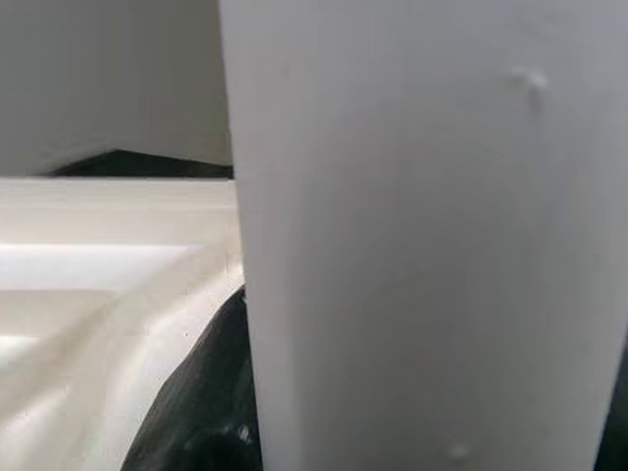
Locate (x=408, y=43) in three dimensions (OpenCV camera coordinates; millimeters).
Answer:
(9, -18, 47)

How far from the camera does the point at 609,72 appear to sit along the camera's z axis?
4.7 cm

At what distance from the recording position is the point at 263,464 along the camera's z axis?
0.203 feet

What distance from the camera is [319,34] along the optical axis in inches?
1.94

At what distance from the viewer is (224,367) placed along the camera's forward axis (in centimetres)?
6.4

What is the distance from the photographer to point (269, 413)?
0.198 ft

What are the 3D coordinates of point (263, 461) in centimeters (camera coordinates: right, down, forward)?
(-0.6, 2.7, 6.2)

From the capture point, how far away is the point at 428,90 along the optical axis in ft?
0.157

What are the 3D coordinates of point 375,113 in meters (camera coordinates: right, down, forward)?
(0.006, -0.012, 0.050)

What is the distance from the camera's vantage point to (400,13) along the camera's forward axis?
0.046m

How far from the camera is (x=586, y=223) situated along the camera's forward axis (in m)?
0.052

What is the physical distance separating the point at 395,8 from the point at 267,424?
4.7 cm

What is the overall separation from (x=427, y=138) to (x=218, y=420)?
0.125 feet

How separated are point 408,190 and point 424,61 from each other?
0.013 meters

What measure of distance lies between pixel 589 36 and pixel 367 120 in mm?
22

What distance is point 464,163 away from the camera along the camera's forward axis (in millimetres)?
50
